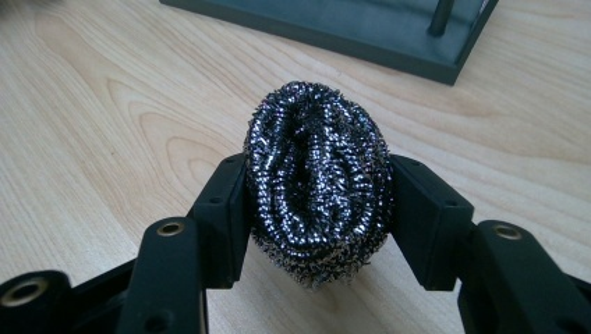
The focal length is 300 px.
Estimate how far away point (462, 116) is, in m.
0.16
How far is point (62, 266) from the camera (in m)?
0.14
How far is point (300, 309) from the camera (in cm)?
12.2
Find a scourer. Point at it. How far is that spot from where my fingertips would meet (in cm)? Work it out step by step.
Where the fingertips would meet: at (318, 184), depth ≈ 11.2 cm
Scourer: at (318, 170), depth ≈ 8.8 cm
Forward = object depth − fingertip depth = 8.8 − 11.2 = -2.4 cm
Right of the fingertips ≈ -0.2 cm
Down from the fingertips ≈ -0.5 cm
Distance = √(forward² + right² + down²) = √((-2.4)² + (-0.2)² + (-0.5)²) = 2.5 cm
